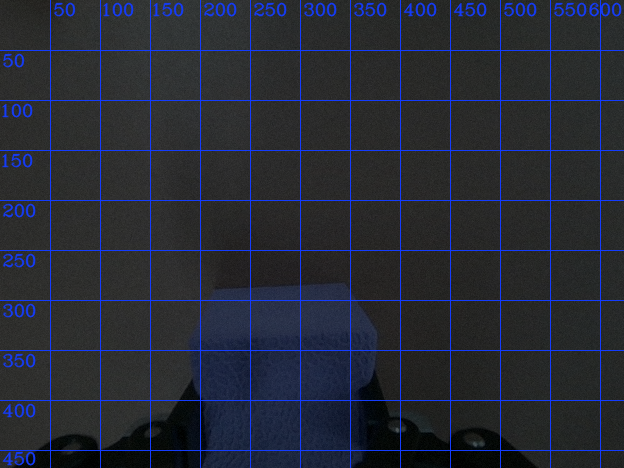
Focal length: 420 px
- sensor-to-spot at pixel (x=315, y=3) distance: 174mm
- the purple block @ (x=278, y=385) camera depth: 130mm
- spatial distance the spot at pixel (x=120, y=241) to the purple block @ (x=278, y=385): 100mm
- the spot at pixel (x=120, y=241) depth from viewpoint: 182mm
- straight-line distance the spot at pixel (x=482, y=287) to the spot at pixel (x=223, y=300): 121mm
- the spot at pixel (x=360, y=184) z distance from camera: 187mm
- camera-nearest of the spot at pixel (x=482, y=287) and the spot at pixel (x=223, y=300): the spot at pixel (x=223, y=300)
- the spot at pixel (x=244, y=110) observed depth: 178mm
